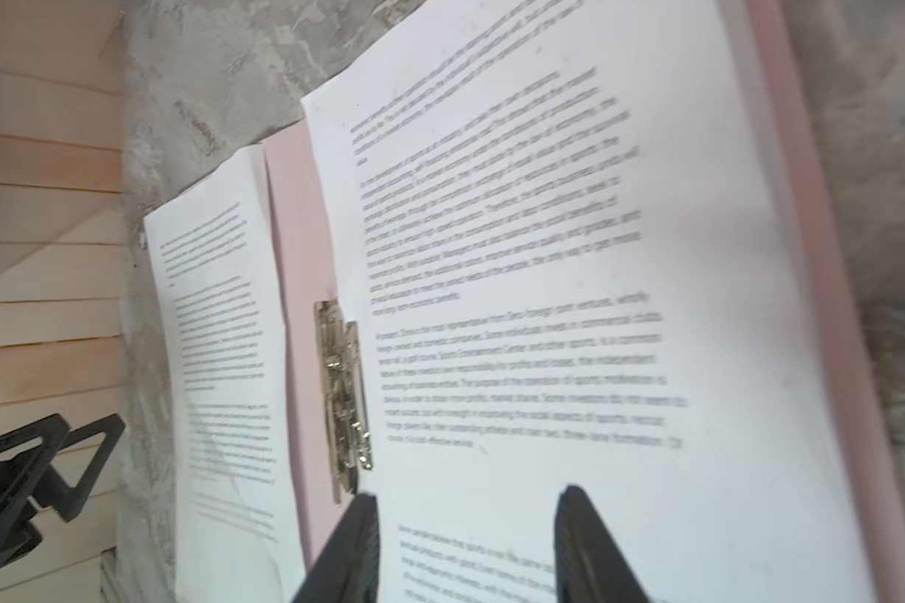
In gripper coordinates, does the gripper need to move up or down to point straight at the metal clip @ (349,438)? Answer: down
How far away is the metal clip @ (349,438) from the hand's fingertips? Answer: approx. 17.7 centimetres
